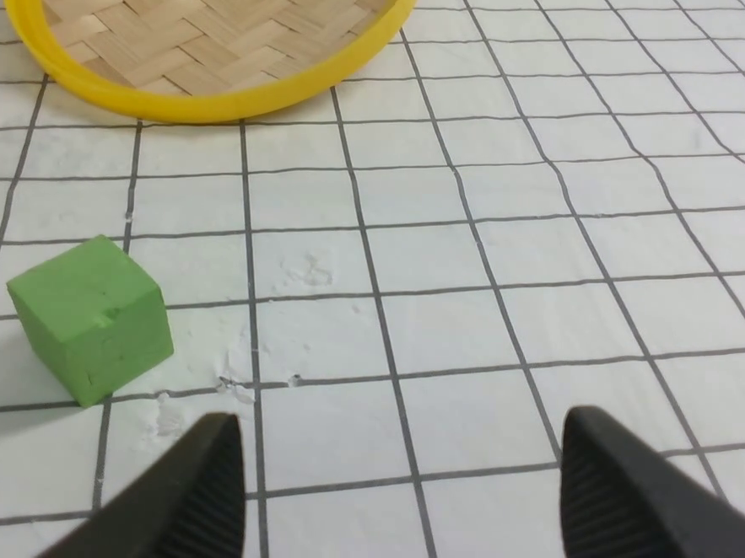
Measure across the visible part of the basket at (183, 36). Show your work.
Actual size ≈ 18.1 cm
Edges: (21, 37), (391, 37)
Size in the image = 391 − 21 = 370 px
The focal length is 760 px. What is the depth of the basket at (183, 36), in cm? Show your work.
Depth = focal length × actual size ÷ size in the image = 760 × 18.1 ÷ 370 = 37.2 cm
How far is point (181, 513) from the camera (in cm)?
8.7
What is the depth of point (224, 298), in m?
0.286
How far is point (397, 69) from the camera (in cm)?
41.3
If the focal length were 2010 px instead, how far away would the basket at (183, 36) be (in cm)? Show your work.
Depth = focal length × actual size ÷ size in the image = 2010 × 18.1 ÷ 370 = 98.3 cm
